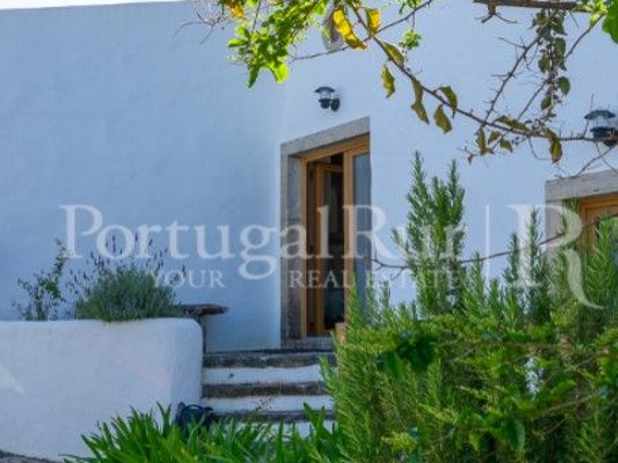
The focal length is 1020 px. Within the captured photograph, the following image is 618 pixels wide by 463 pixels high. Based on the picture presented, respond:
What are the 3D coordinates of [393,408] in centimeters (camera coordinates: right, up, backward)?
(22, -45, -256)

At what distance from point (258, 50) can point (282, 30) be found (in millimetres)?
99

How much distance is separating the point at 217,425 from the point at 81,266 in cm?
502

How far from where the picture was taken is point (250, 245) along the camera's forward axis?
10022 mm

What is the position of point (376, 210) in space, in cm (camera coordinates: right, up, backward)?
(58, 18, -878)

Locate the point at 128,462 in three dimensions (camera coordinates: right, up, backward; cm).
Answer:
(-78, -99, -437)

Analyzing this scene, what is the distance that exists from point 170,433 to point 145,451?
0.43 ft

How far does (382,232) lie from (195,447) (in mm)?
4620

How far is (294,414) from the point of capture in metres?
7.80

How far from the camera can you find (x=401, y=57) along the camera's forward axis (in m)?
2.56

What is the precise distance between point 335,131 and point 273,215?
119 centimetres

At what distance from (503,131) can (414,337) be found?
1495mm

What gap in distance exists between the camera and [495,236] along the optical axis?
7368 mm

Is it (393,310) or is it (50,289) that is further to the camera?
(50,289)

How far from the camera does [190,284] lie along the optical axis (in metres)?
9.78

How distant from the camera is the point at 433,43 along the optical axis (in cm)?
820

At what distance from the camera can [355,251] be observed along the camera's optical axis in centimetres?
957

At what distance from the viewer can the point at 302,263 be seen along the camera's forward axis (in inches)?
390

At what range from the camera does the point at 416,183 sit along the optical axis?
2.87m
